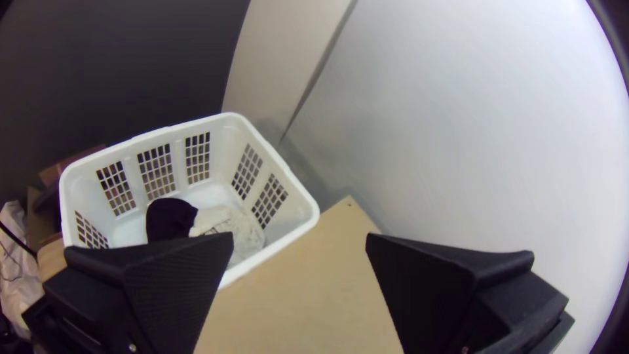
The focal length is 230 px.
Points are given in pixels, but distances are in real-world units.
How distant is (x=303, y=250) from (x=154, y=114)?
112.5 cm

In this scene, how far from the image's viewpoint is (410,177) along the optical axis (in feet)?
1.99

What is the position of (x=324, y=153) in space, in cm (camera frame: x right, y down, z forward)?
(9.2, -10.1, 82.3)

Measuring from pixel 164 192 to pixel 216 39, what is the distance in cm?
81.4

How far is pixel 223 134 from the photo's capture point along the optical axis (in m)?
0.65

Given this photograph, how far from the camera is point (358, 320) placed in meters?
0.41

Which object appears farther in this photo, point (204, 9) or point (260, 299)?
point (204, 9)

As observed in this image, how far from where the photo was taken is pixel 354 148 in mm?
722

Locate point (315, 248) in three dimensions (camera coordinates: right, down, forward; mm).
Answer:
(37, 149, 484)

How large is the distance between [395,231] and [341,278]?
328 millimetres

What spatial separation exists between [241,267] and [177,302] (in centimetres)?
35.1

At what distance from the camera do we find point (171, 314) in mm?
54

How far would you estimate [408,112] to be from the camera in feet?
1.81

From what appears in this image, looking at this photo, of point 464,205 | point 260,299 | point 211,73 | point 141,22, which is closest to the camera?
point 260,299

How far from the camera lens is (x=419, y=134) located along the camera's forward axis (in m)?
0.55

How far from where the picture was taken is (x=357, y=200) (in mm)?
773

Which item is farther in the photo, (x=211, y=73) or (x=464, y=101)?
(x=211, y=73)

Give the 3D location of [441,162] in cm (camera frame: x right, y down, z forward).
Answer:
(38.7, -5.0, 52.3)

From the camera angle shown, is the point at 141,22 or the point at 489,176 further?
the point at 141,22

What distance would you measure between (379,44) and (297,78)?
36.2cm

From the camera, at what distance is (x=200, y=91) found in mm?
1140

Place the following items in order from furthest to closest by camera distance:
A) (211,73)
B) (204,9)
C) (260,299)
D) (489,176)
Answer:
(211,73)
(204,9)
(489,176)
(260,299)

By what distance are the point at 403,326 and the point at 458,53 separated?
607 mm
